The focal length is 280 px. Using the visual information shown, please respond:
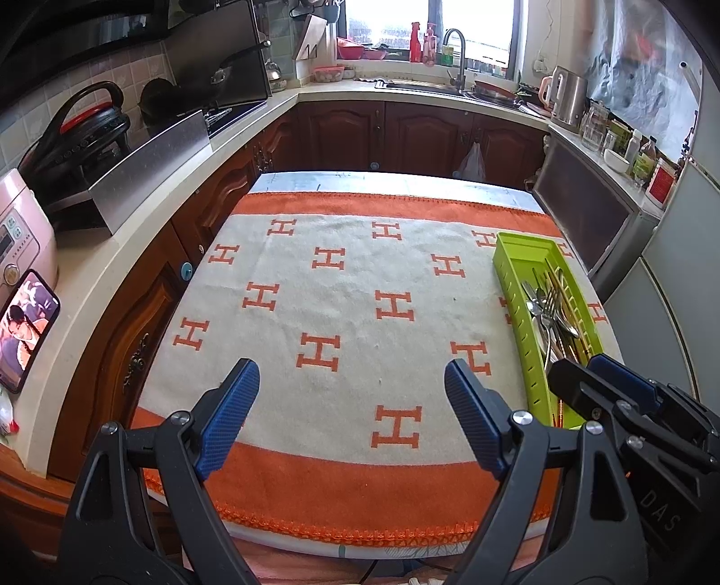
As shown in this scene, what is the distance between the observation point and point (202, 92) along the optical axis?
575mm

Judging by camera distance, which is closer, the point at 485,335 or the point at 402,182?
the point at 485,335

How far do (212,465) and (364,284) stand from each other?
316 mm

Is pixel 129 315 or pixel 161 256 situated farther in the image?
pixel 161 256

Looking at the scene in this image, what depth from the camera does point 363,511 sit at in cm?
18.7

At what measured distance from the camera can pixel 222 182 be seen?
1.869 feet

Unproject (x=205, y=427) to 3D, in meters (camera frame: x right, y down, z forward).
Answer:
(-0.045, 0.045, 0.068)

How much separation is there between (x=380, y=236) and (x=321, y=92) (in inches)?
33.13

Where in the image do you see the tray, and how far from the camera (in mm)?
[518, 257], 396 mm

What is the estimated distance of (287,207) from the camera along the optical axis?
49.6 centimetres

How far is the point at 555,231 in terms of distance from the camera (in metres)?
0.460

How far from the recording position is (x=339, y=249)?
41.4cm

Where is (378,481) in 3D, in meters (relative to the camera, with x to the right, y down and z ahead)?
(0.024, 0.185, 0.208)

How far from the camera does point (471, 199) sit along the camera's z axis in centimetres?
52.5

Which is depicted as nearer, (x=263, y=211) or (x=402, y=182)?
(x=263, y=211)

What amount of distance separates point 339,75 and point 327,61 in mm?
141

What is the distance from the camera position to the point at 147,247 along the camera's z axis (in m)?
0.364

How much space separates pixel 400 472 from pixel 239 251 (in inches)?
15.02
